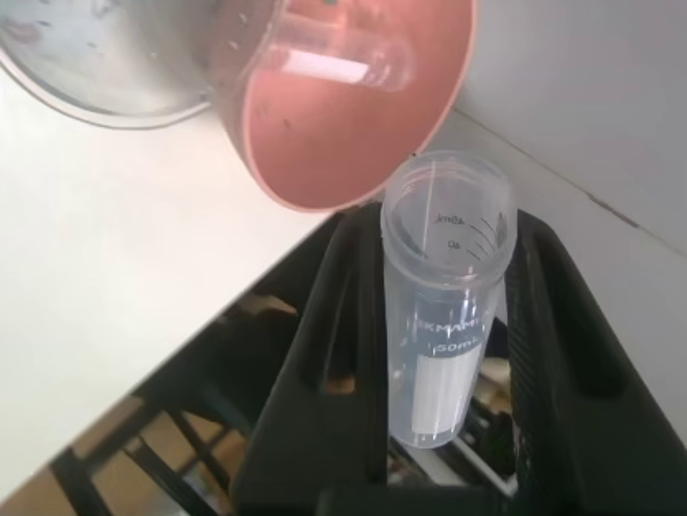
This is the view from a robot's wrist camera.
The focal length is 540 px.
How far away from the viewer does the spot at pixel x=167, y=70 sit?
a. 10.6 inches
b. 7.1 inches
a
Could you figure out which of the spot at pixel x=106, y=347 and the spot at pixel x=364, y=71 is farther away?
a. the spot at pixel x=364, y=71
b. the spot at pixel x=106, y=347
b
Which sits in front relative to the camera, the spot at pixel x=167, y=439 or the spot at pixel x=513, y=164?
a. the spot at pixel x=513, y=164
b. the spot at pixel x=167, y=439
a
